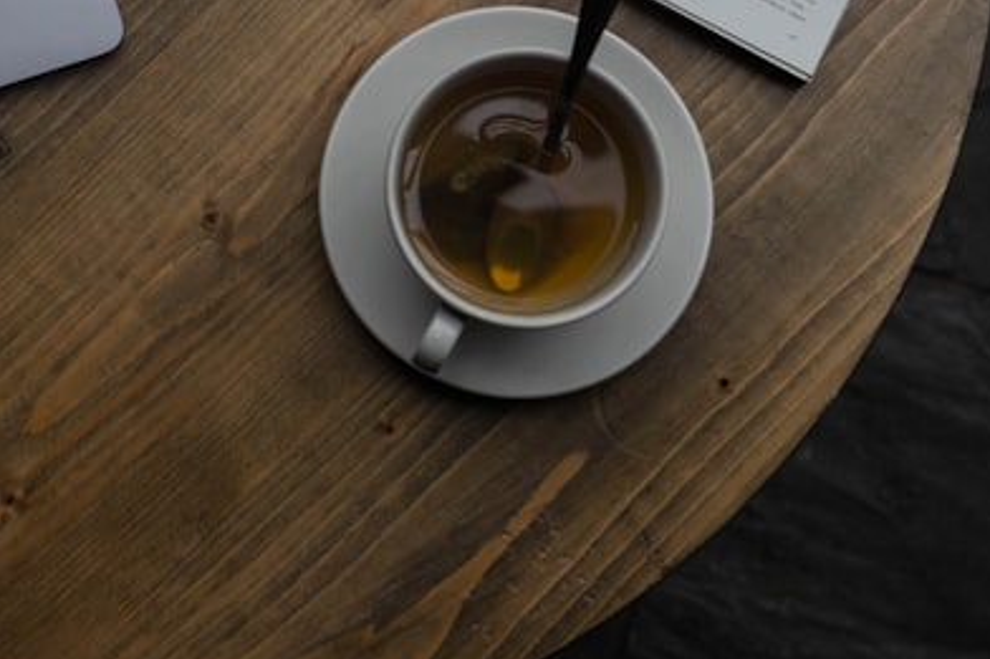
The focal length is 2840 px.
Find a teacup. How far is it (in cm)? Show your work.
Position in the image: (521, 198)
Endpoints: (433, 372), (589, 66)
Size in the image = sqrt((589 - 433)**2 + (372 - 66)**2) = 343 px
Physical size ~ 13.4 cm
Depth = focal length * physical size / size in the image = 2840 * 13.4 / 343 = 111.0 cm
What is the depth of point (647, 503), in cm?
111.7
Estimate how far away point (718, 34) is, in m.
1.139
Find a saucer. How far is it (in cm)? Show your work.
Position in the image: (402, 286)
Endpoints: (342, 109), (675, 321)
Size in the image = sqrt((675 - 342)**2 + (321 - 109)**2) = 395 px
Physical size ~ 15.6 cm
Depth = focal length * physical size / size in the image = 2840 * 15.6 / 395 = 112.2 cm
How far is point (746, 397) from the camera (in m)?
1.123
